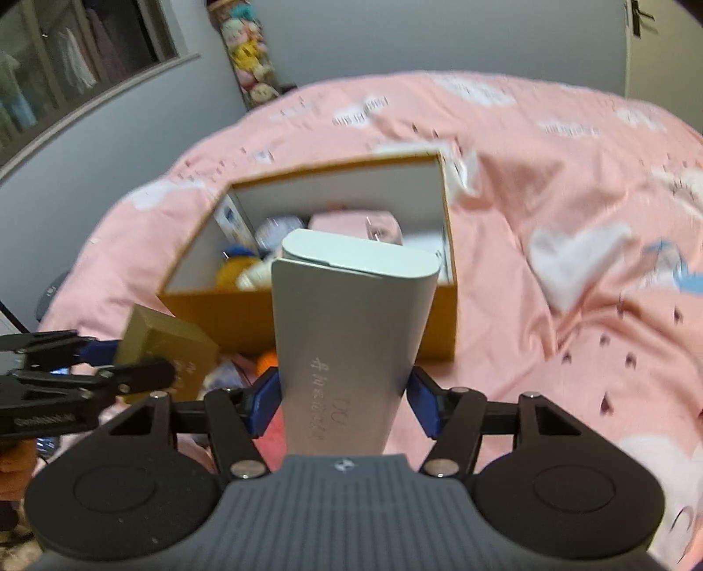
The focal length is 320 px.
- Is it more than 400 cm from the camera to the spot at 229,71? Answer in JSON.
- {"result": false}
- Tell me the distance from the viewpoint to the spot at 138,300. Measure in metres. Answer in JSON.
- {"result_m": 0.335}
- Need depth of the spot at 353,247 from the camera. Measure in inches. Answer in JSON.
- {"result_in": 3.8}
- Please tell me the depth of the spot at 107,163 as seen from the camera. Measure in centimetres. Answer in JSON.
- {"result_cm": 111.1}
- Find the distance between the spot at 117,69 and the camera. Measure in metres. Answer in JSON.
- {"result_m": 1.193}
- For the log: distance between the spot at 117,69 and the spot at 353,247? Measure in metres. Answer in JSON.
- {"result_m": 2.132}
